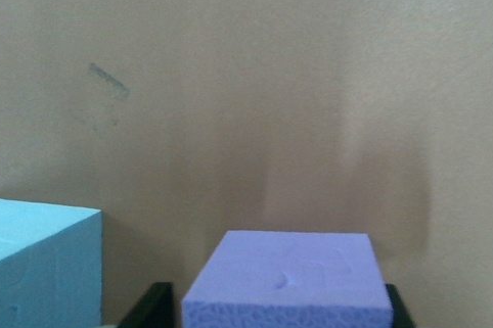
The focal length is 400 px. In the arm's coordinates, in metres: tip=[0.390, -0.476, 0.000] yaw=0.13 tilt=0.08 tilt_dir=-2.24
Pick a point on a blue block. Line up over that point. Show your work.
Blue block: at (29, 271)
Spot straight below the gripper: (273, 311)
Error right in the picture ≈ -0.078 m
Error up in the picture ≈ 0.030 m
Picture right, in the arm's axes = (cos(yaw), sin(yaw)) = (cos(0.13), sin(0.13)) = (0.992, 0.130)
Picture up, in the arm's axes = (-sin(yaw), cos(yaw)) = (-0.130, 0.992)
Move = error right × picture right + error up × picture up = -0.078 × (0.992, 0.130) + 0.030 × (-0.130, 0.992) = (-0.081, 0.020) m
Target = tip + move = (0.390, -0.476) + (-0.081, 0.020) = (0.309, -0.456) m
Length of the move = √((-0.081)² + 0.020²) = 0.083 m
Lined up already (within 0.02 m)? 0.083 ≥ 0.02, so no
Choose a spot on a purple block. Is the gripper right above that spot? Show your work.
Purple block: at (287, 310)
Spot straight below the gripper: (273, 311)
Error right in the picture ≈ 0.011 m
Error up in the picture ≈ 0.027 m
Picture right, in the arm's axes = (cos(yaw), sin(yaw)) = (cos(0.13), sin(0.13)) = (0.992, 0.130)
Picture up, in the arm's axes = (-sin(yaw), cos(yaw)) = (-0.130, 0.992)
Move = error right × picture right + error up × picture up = 0.011 × (0.992, 0.130) + 0.027 × (-0.130, 0.992) = (0.007, 0.028) m
Target = tip + move = (0.390, -0.476) + (0.007, 0.028) = (0.397, -0.448) m
Length of the move = √(0.007² + 0.028²) = 0.029 m
Lined up (within 0.02 m)? 0.029 ≥ 0.02, so no
